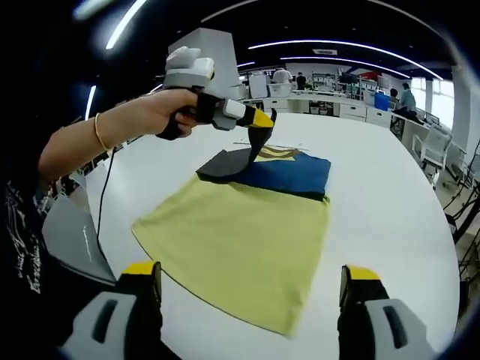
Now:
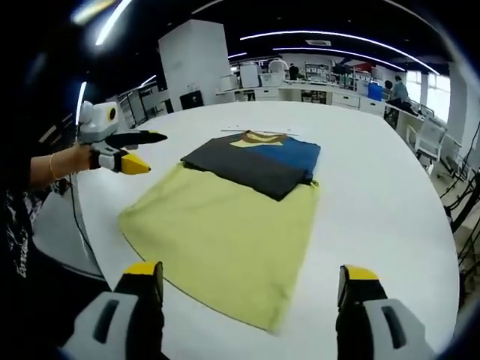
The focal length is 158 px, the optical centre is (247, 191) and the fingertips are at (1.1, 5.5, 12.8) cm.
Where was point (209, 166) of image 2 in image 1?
[224, 179]
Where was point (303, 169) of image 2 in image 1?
[315, 184]
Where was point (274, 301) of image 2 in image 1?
[288, 307]
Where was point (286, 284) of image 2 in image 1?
[300, 291]
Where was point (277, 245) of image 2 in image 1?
[291, 255]
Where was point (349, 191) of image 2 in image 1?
[357, 206]
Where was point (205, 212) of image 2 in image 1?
[222, 224]
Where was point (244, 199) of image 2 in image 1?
[258, 211]
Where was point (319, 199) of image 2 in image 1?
[330, 214]
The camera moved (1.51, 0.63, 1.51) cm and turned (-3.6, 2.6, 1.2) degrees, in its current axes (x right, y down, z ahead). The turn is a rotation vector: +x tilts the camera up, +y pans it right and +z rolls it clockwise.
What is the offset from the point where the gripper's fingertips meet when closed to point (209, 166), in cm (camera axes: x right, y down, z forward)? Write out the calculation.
In image 1: (224, 179)
Lens distortion: small
With the camera's turn undone = (224, 179) rotated by (3.6, -2.6, -1.2) degrees = (216, 169)
Disparity in x = 216 - 209 = 7 px, too small to triangulate
Depth by eye ≈ 35.1 cm
Right of the camera ≈ -8.7 cm
Down from the camera ≈ -5.7 cm
Offset = (right, down, depth) - fingertips = (-8.7, -5.7, 35.1) - (1.1, 5.5, 12.8) = (-9.8, -11.2, 22.3) cm
Between the fingers? no
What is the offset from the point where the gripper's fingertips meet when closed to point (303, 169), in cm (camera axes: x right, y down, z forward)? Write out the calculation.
In image 1: (315, 184)
Lens distortion: small
With the camera's turn undone = (315, 184) rotated by (3.6, -2.6, -1.2) degrees = (307, 173)
Disparity in x = 307 - 303 = 4 px, too small to triangulate
Depth by eye ≈ 29.1 cm
Right of the camera ≈ 10.8 cm
Down from the camera ≈ -4.3 cm
Offset = (right, down, depth) - fingertips = (10.8, -4.3, 29.1) - (1.1, 5.5, 12.8) = (9.7, -9.8, 16.3) cm
Between the fingers? no
